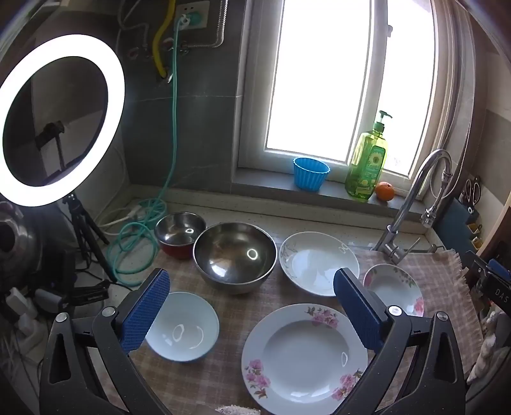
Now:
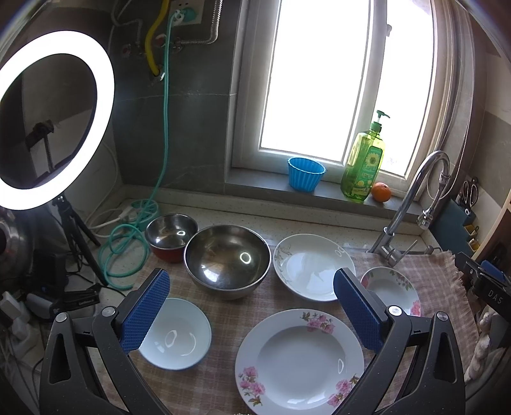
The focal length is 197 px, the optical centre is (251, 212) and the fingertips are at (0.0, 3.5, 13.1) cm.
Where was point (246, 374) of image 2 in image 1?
[252, 366]
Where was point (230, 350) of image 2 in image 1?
[236, 343]
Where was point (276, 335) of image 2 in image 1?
[282, 329]
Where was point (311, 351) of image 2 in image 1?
[315, 345]
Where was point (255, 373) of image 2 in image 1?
[261, 366]
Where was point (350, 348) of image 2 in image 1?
[354, 342]
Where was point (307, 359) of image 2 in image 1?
[311, 353]
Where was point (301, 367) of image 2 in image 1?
[305, 360]
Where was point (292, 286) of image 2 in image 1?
[297, 282]
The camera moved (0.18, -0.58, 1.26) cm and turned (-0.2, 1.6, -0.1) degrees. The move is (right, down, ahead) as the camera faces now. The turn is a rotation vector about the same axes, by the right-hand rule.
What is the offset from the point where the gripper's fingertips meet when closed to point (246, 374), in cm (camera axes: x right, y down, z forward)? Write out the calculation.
Same point in image 1: (252, 366)
Lens distortion: too large to triangulate
Depth ≈ 20.1 cm
Right of the camera ≈ -0.8 cm
Down from the camera ≈ 22.2 cm
Offset = (right, down, depth) - fingertips = (-0.8, 22.2, 20.1) - (0.0, 3.5, 13.1) = (-0.8, 18.7, 7.0) cm
Between the fingers? no
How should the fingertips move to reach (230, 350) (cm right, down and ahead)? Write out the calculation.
Same point in image 1: (236, 343)
Lens distortion: too large to triangulate
Depth ≈ 24.7 cm
Right of the camera ≈ -3.3 cm
Down from the camera ≈ 21.3 cm
Offset = (right, down, depth) - fingertips = (-3.3, 21.3, 24.7) - (0.0, 3.5, 13.1) = (-3.3, 17.8, 11.6) cm
Between the fingers? no
